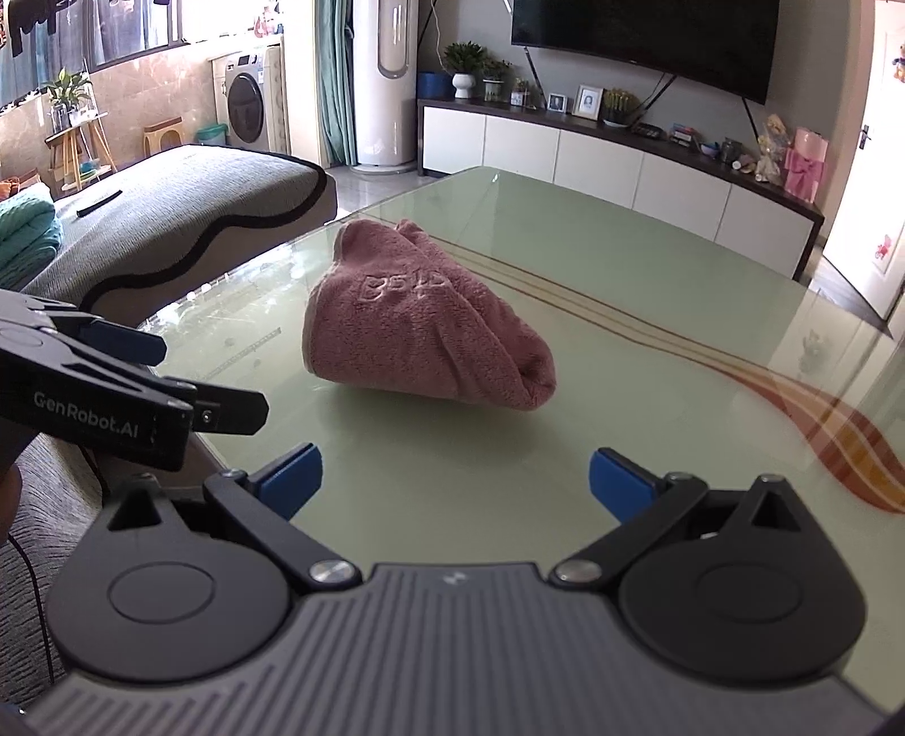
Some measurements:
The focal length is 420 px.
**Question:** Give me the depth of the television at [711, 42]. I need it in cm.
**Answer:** 111.8 centimeters

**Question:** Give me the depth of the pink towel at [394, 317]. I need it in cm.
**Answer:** 27.7 centimeters

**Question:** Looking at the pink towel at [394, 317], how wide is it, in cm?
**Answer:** 15.3 centimeters

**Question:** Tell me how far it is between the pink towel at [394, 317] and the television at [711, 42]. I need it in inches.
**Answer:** 72.5 inches

